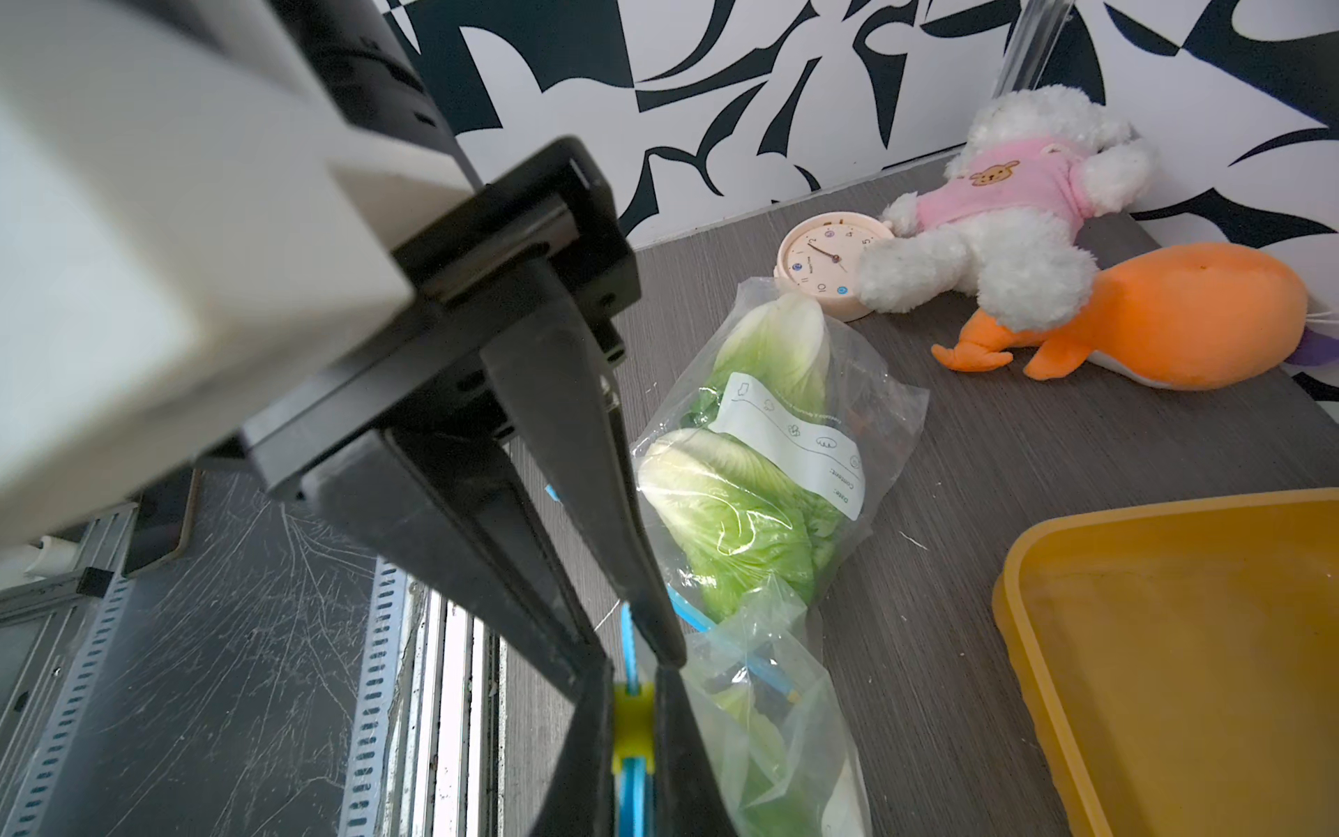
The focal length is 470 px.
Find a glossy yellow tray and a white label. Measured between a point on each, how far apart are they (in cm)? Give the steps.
Glossy yellow tray: at (1169, 612), depth ≈ 32.7 cm
White label: at (806, 448), depth ≈ 35.7 cm
Gap in the image plane ≈ 26.5 cm
Depth gap = 35.7 - 32.7 = 3.0 cm
Straight-line distance = √(gap in the image plane² + depth gap²) = √(26.5² + 3.0²) = 26.7 cm
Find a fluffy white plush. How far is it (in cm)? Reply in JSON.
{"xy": [1006, 257], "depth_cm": 37.7}
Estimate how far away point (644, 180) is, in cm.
64.5
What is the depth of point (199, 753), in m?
0.45
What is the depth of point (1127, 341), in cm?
36.9
